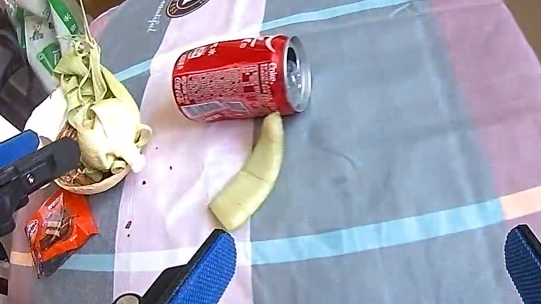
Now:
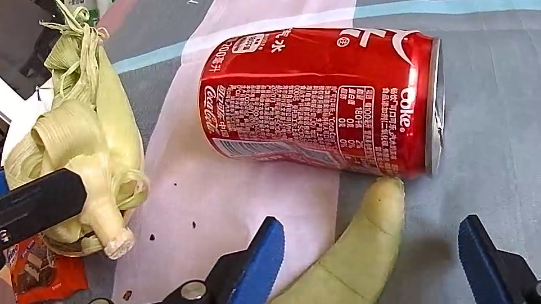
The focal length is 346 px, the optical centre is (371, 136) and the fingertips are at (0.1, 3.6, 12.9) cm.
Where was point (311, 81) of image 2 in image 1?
[229, 67]
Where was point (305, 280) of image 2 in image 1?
[235, 179]
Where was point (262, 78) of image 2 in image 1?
[205, 68]
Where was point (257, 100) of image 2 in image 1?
[203, 80]
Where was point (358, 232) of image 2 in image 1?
[261, 147]
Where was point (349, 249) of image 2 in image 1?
[257, 156]
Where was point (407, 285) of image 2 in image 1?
[291, 176]
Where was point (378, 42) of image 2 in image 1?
[259, 43]
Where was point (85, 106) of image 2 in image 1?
[106, 94]
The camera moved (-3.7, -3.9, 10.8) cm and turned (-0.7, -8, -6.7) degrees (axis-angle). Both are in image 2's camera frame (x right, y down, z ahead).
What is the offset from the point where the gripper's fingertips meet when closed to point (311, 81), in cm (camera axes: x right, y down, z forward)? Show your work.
Same point in image 1: (229, 67)
Lens distortion: too large to triangulate
Depth ~ 11.3 cm
Right of the camera = (x - centre x) * depth / focal length = (311 - 371) * 11.3 / 346 = -2.0 cm
Down from the camera = (y - centre y) * depth / focal length = (81 - 136) * 11.3 / 346 = -1.8 cm
From the fingertips = (right, down, depth) - fingertips = (-2.0, -1.8, 11.3) - (0.1, 3.6, 12.9) = (-2.1, -5.4, -1.6) cm
Is that point where the fingertips would close? no
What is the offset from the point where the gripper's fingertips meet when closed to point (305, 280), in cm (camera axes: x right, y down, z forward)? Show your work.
Same point in image 1: (235, 179)
Lens distortion: significant, but it mostly cancels in the depth
Without the rotation = (235, 179) rotated by (0.7, 8, 6.7) degrees = (285, 160)
Shift in y = 160 - 280 = -120 px
Pixels from centre = 160 - 136 = 24 px
Depth = (focal length * move down - pixels from centre * move ahead) / shift = (346 * (-3.9) - 24 * 10.8) / (-120) = (-1349.4 - 259.2) / (-120) = -1608.6 / (-120) = 13.4 cm
Right of the camera ~ -2.7 cm
Down from the camera ~ 6.0 cm
From the fingertips = (right, down, depth) - fingertips = (-2.7, 6.0, 13.4) - (0.1, 3.6, 12.9) = (-2.8, 2.4, 0.5) cm
Is that point where the fingertips would close? no
